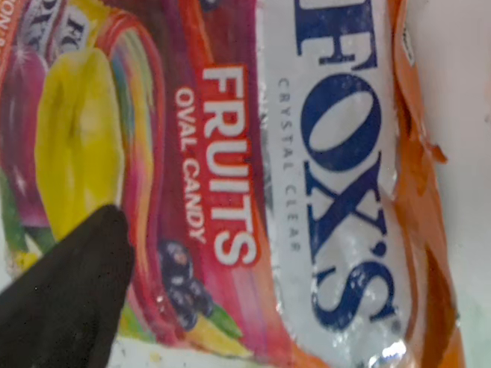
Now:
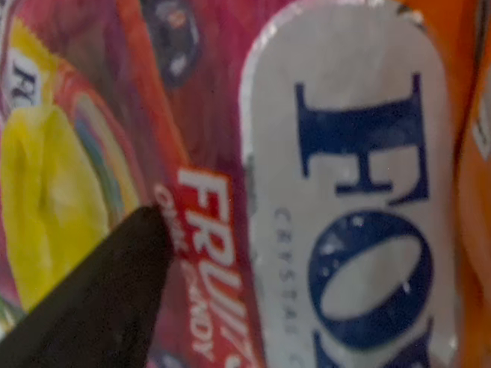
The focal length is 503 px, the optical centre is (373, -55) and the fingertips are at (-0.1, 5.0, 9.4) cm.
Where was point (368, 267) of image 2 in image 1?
[340, 114]
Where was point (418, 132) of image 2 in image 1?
[370, 23]
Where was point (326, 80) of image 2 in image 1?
out of view
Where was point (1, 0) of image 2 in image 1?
out of view
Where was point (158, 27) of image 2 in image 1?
out of view
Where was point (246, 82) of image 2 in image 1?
out of view
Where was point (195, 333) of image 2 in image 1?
[190, 223]
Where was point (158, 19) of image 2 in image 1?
out of view
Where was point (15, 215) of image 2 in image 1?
[46, 146]
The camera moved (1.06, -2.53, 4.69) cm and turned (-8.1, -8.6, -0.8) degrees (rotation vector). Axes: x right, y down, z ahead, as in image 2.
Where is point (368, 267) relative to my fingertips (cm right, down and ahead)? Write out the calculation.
In image 1: (340, 114)
Lens distortion: small
Without the rotation = (340, 114) rotated by (8.1, 8.6, 0.8) degrees = (414, 38)
Shift in y = 38 − 267 = -229 px
Pixels from centre = 38 − (-55) = 93 px
Depth = (focal length × move down − pixels from centre × move ahead) ÷ shift = (503 × (-2.53) − 93 × 4.69) ÷ (-229) = (-1272.59 − 436.17) ÷ (-229) = -1708.76 ÷ (-229) = 7.5 cm
Right of the camera ≈ -0.1 cm
Down from the camera ≈ 4.5 cm
Offset = (right, down, depth) − fingertips = (-0.1, 4.5, 7.5) − (-0.1, 5.0, 9.4) = (0.0, -0.5, -1.9) cm
Between the fingers? maybe
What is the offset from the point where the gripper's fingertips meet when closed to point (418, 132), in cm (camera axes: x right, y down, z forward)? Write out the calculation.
In image 1: (370, 23)
Lens distortion: small
Without the rotation = (370, 23) rotated by (8.1, 8.6, 0.8) degrees = (445, -48)
Shift in y = -48 − 132 = -180 px
Pixels from centre = -48 − (-55) = 7 px
Depth = (focal length × move down − pixels from centre × move ahead) ÷ shift = (503 × (-2.53) − 7 × 4.69) ÷ (-180) = (-1272.59 − 32.83) ÷ (-180) = -1305.42 ÷ (-180) = 7.3 cm
Right of the camera ≈ 0.7 cm
Down from the camera ≈ 2.5 cm
Offset = (right, down, depth) − fingertips = (0.7, 2.5, 7.3) − (-0.1, 5.0, 9.4) = (0.8, -2.5, -2.1) cm
Between the fingers? no
